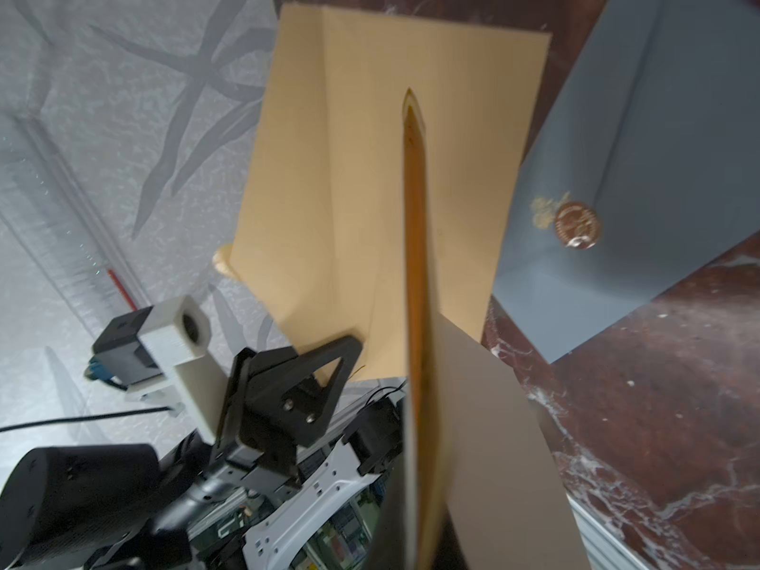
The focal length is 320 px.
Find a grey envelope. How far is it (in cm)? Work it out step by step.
Pixel: (711, 117)
Opposite edges: (589, 37), (726, 249)
Apparent span = √((726 − 589)² + (249 − 37)²) = 252 px
True span ≈ 11.6 cm
Distance from the camera = focal length × true span ÷ apparent span = 320 × 11.6 ÷ 252 = 14.7 cm
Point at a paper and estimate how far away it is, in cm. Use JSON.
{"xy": [318, 238], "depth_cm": 18.4}
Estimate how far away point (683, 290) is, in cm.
17.1
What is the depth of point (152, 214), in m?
0.500
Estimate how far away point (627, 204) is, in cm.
17.6
